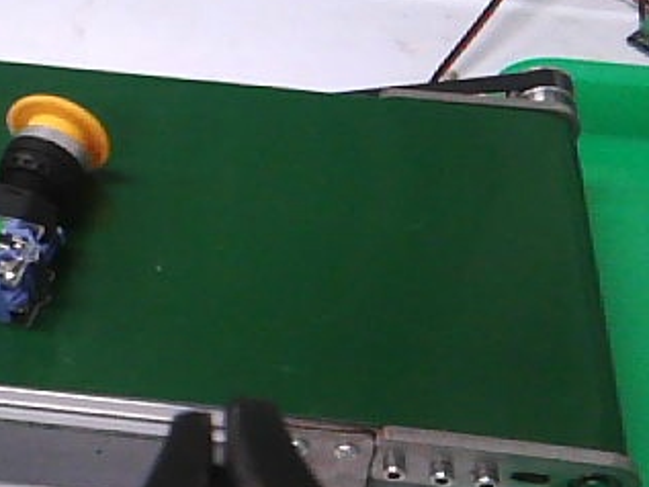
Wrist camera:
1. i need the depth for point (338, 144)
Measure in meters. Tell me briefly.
The distance between the lens and point (338, 144) is 0.388 meters.
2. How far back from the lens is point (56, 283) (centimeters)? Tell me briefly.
The distance between the lens and point (56, 283) is 33.4 centimeters.
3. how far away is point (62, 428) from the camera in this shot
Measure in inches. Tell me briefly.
The camera is separated from point (62, 428) by 12.5 inches.
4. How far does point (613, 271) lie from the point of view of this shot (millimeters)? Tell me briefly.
Along the camera's viewing axis, point (613, 271) is 449 millimeters out.
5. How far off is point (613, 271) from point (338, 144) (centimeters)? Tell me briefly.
Measured in 3D, the distance from point (338, 144) to point (613, 271) is 14.1 centimeters.
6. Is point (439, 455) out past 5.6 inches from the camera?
Yes.
